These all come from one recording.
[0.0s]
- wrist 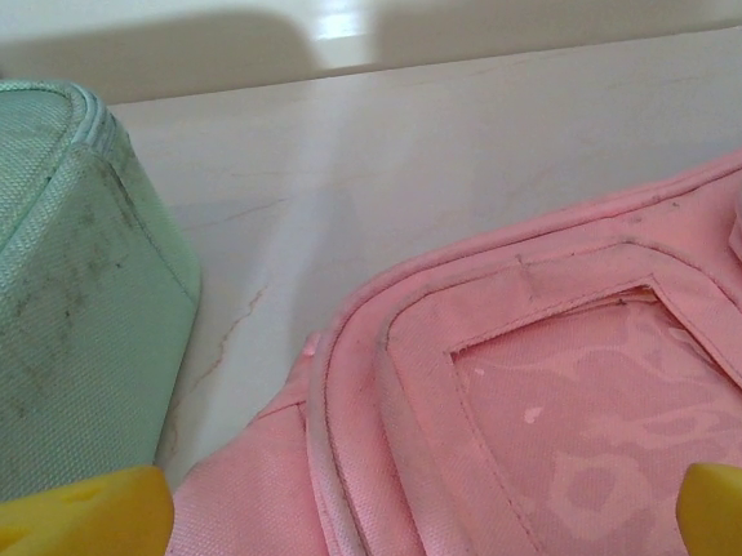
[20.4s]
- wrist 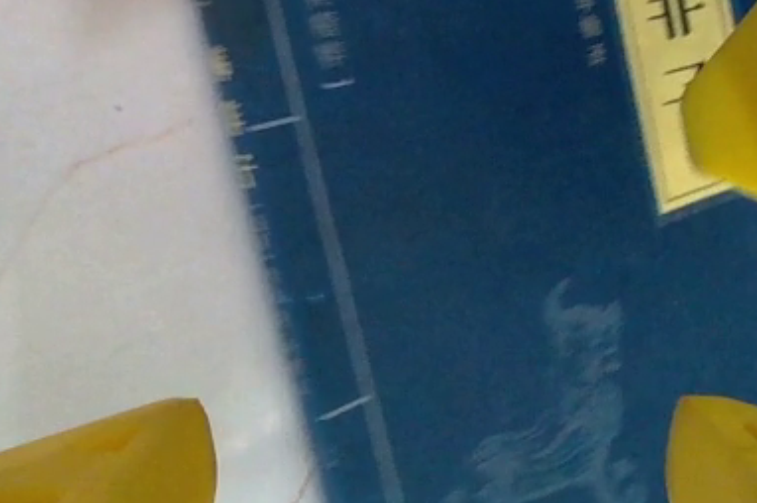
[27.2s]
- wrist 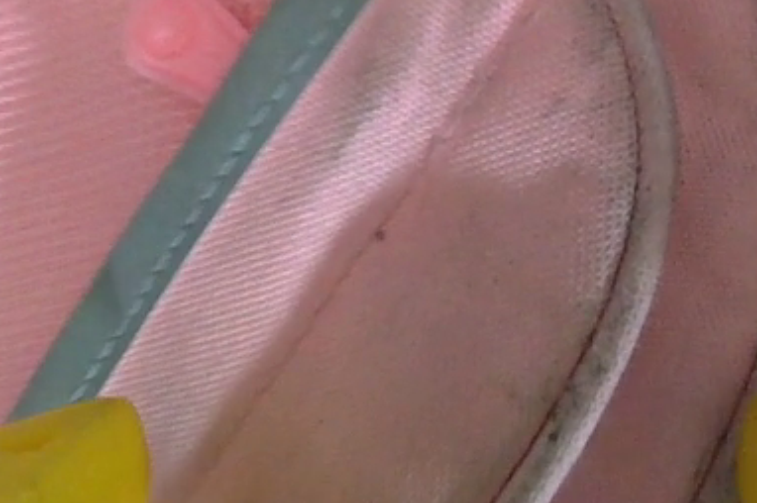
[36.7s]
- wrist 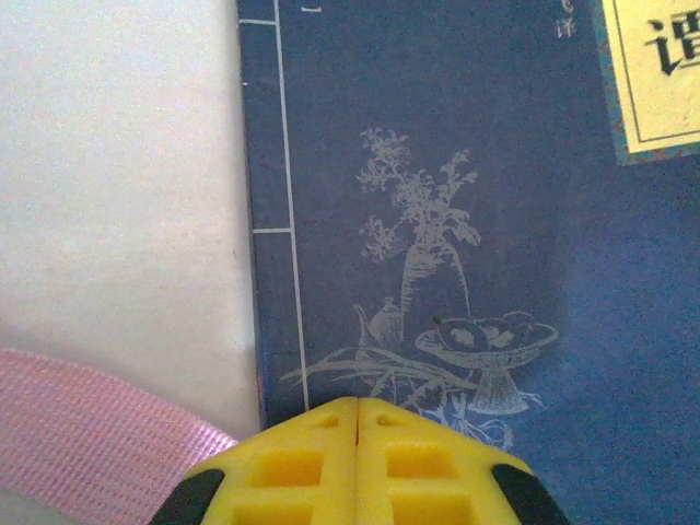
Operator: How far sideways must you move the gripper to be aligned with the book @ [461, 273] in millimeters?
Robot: right by 24mm
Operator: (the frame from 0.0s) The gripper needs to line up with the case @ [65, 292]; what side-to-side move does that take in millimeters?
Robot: left by 113mm
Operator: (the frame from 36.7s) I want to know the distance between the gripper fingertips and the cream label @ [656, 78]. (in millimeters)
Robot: 120mm
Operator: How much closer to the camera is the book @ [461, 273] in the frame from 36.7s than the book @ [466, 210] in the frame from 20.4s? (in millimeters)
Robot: 51mm
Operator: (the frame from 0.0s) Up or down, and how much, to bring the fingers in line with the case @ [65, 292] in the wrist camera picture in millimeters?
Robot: up by 6mm
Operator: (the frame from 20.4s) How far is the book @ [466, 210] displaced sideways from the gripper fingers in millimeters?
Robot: right by 6mm
